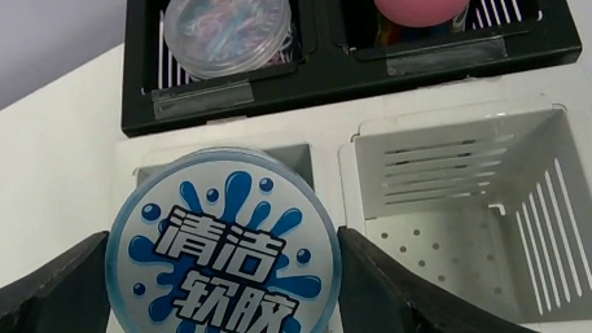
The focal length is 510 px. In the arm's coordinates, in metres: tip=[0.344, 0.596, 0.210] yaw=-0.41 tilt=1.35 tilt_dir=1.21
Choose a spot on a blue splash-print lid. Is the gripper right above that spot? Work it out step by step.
Blue splash-print lid: pixel (222, 277)
Going straight down, the gripper lands at: (225, 241)
Gap right in the image: about 0.003 m
Gap up in the image: about -0.015 m
Image right, in the arm's axes = (cos(yaw), sin(yaw)) = (cos(-0.41), sin(-0.41)) = (0.917, -0.399)
Image up, in the arm's axes = (-sin(yaw), cos(yaw)) = (0.399, 0.917)
Move = gap right * image right + gap up * image up = 0.003 * (0.917, -0.399) + (-0.015) * (0.399, 0.917) = (-0.003, -0.015) m
Target = tip + move = (0.344, 0.596) + (-0.003, -0.015) = (0.341, 0.581) m
Distance to move = sqrt((-0.003)^2 + (-0.015)^2) = 0.015 m
Lined up (within 0.02 m)? 0.015 < 0.02, so yes
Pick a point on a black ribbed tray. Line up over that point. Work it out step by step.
Black ribbed tray: pixel (345, 83)
Going straight down, the gripper lands at: (225, 241)
Gap right in the image: about 0.040 m
Gap up in the image: about 0.076 m
Image right, in the arm's axes = (cos(yaw), sin(yaw)) = (cos(-0.41), sin(-0.41)) = (0.917, -0.399)
Image up, in the arm's axes = (-sin(yaw), cos(yaw)) = (0.399, 0.917)
Move = gap right * image right + gap up * image up = 0.040 * (0.917, -0.399) + 0.076 * (0.399, 0.917) = (0.067, 0.054) m
Target = tip + move = (0.344, 0.596) + (0.067, 0.054) = (0.411, 0.650) m
Distance to move = sqrt(0.067^2 + 0.054^2) = 0.086 m
Lined up to begin with (within 0.02 m)? 0.086 >= 0.02, so no
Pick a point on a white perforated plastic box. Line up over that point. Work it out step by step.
White perforated plastic box: pixel (552, 236)
Going straight down, the gripper lands at: (225, 241)
Gap right in the image: about 0.114 m
Gap up in the image: about 0.018 m
Image right, in the arm's axes = (cos(yaw), sin(yaw)) = (cos(-0.41), sin(-0.41)) = (0.917, -0.399)
Image up, in the arm's axes = (-sin(yaw), cos(yaw)) = (0.399, 0.917)
Move = gap right * image right + gap up * image up = 0.114 * (0.917, -0.399) + 0.018 * (0.399, 0.917) = (0.112, -0.029) m
Target = tip + move = (0.344, 0.596) + (0.112, -0.029) = (0.456, 0.567) m
Distance to move = sqrt(0.112^2 + (-0.029)^2) = 0.116 m
Lined up to begin with (within 0.02 m)? 0.116 >= 0.02, so no
